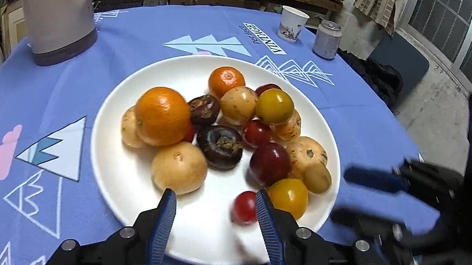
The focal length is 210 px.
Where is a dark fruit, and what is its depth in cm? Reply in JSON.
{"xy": [220, 143], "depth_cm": 19.1}
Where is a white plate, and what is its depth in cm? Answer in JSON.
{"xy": [205, 237], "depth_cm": 15.1}
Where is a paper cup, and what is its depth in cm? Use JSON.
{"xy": [294, 19], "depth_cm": 41.4}
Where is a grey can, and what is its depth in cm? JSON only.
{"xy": [328, 33], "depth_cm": 39.0}
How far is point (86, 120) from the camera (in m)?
0.218
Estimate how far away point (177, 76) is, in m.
0.257
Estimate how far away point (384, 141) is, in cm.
28.5
